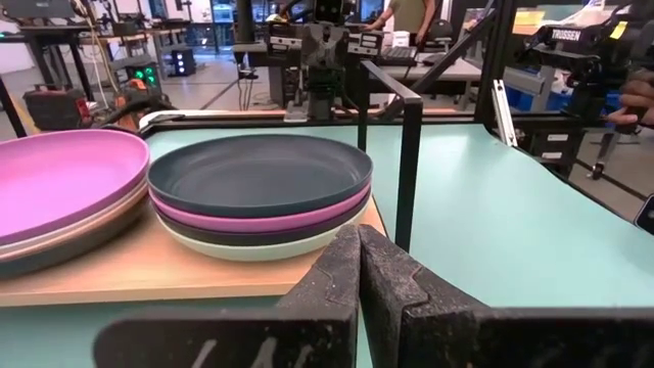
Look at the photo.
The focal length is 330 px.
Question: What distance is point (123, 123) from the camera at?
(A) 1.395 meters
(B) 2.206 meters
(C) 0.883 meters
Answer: (B)

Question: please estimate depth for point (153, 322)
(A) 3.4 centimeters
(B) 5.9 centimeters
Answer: (A)

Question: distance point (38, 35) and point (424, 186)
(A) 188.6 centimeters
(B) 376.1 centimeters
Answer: (B)

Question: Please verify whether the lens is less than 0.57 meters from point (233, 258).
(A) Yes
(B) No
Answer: (A)

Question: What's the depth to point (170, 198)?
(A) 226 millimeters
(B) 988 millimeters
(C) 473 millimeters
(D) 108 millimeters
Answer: (A)

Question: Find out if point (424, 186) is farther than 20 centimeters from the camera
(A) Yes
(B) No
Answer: (A)

